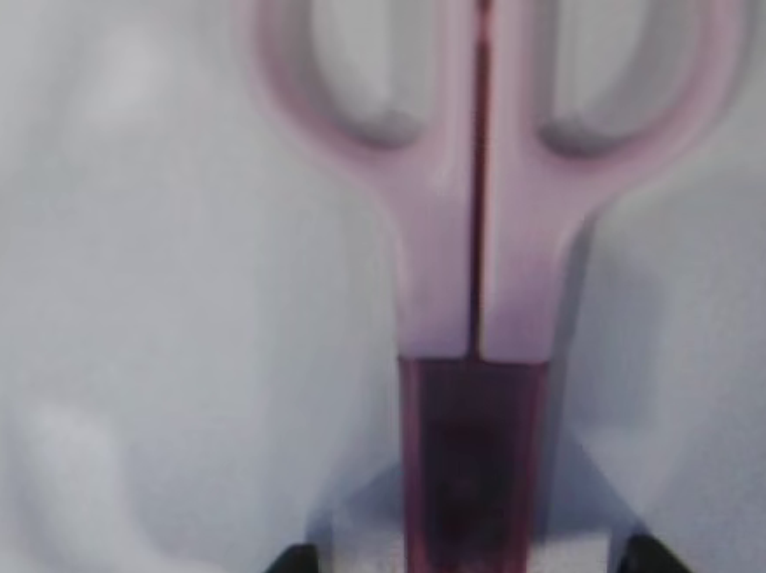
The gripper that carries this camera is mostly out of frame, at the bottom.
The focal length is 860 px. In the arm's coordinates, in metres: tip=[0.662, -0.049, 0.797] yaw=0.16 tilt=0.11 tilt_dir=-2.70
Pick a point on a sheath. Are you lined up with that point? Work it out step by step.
Sheath: at (471, 526)
Spot straight below the gripper: (465, 566)
Error right in the image: about 0.002 m
Error up in the image: about 0.011 m
Image right, in the arm's axes = (cos(yaw), sin(yaw)) = (cos(0.16), sin(0.16)) = (0.987, 0.159)
Image up, in the arm's axes = (-sin(yaw), cos(yaw)) = (-0.159, 0.987)
Move = error right * image right + error up * image up = 0.002 * (0.987, 0.159) + 0.011 * (-0.159, 0.987) = (0.000, 0.011) m
New position = tip + move = (0.662, -0.049) + (0.000, 0.011) = (0.662, -0.038) m
Length of the move = sqrt(0.000^2 + 0.011^2) = 0.011 m
Lined up (within 0.02 m)? 0.011 < 0.02, so yes
